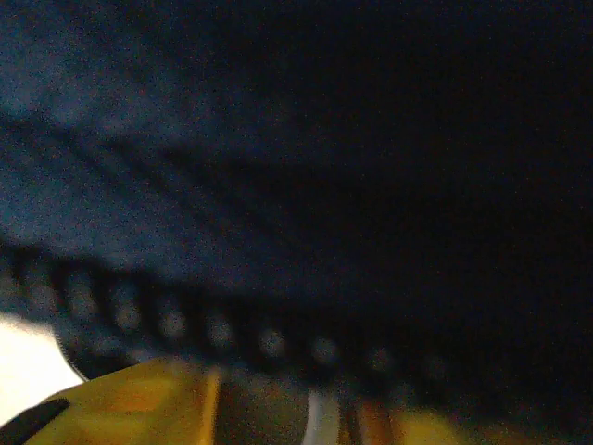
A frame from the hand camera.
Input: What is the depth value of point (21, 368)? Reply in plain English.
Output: The range from the camera to point (21, 368) is 400 millimetres.
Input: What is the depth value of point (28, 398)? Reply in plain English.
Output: The range from the camera to point (28, 398) is 387 millimetres.
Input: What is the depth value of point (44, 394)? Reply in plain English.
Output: The range from the camera to point (44, 394) is 372 millimetres.
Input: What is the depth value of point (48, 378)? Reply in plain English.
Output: The range from the camera to point (48, 378) is 372 millimetres.
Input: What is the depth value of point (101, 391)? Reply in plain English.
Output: The range from the camera to point (101, 391) is 66 millimetres.
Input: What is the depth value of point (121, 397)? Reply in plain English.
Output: The range from the camera to point (121, 397) is 68 millimetres.
